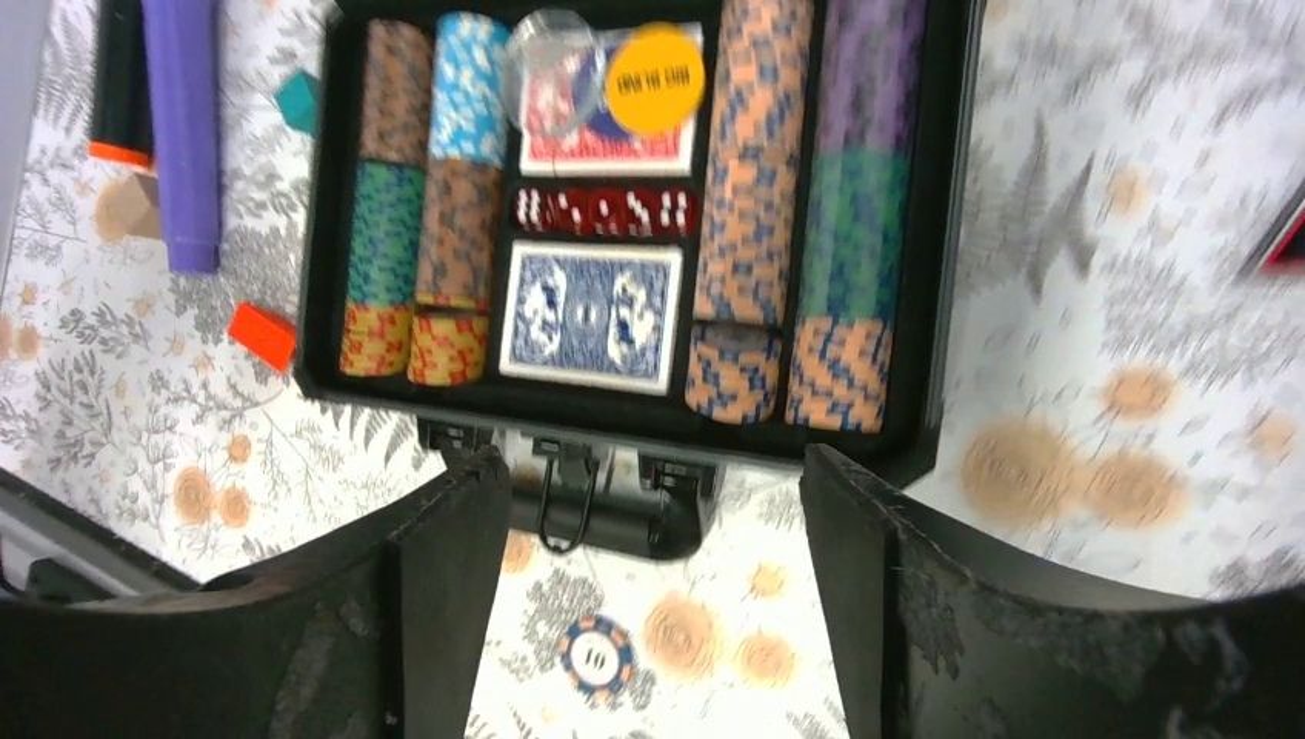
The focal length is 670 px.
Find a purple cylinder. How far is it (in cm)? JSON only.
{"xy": [193, 216], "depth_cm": 42.1}
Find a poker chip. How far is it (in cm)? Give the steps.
Pixel: (596, 650)
Edge pixels: (578, 619), (618, 692)
Apparent size = √((618 - 578)² + (692 - 619)²) = 83 px
Real size ≈ 4.2 cm
Depth = focal length × real size / apparent size = 670 × 4.2 / 83 = 33.9 cm
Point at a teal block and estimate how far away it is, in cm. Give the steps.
Pixel: (296, 96)
Edge pixels: (294, 128), (299, 70)
Apparent size = √((299 - 294)² + (128 - 70)²) = 58 px
Real size ≈ 3.4 cm
Depth = focal length × real size / apparent size = 670 × 3.4 / 58 = 39.3 cm
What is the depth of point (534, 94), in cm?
32.6
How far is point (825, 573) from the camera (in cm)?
12.4
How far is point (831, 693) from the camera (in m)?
0.304
